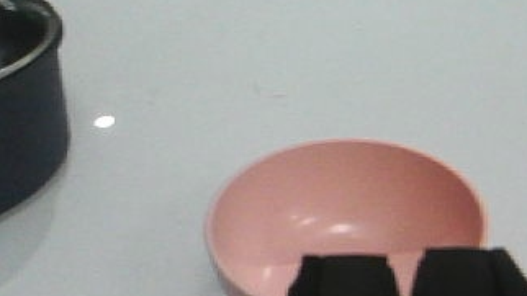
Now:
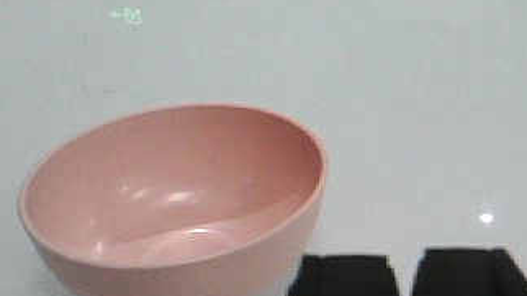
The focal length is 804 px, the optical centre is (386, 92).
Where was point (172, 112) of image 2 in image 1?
[342, 146]
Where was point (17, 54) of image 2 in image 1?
[198, 46]
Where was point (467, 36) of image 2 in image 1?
out of view
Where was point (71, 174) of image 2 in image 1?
[248, 199]
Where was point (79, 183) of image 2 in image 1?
[254, 209]
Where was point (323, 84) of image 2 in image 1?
[480, 117]
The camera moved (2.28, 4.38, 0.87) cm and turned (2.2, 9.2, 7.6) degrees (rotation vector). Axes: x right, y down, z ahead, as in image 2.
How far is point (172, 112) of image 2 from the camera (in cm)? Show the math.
Same point in image 1: (342, 146)
Lens distortion: small
With the camera's turn undone = (342, 146) rotated by (-2.2, -9.2, -7.6) degrees = (220, 193)
Disparity in y = 193 - 112 = 81 px
Pixels from centre = 193 - 92 = 101 px
Depth = (focal length · move down - pixels from centre · move ahead) / disparity = (804 · 4.38 - 101 · 0.87) / 81 = (3521.52 - 87.87) / 81 = 3433.65 / 81 = 42.4 cm
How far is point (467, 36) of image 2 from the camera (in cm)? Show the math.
Same point in image 1: out of view, so can't triangulate
Estimated depth ≈ 65.7 cm
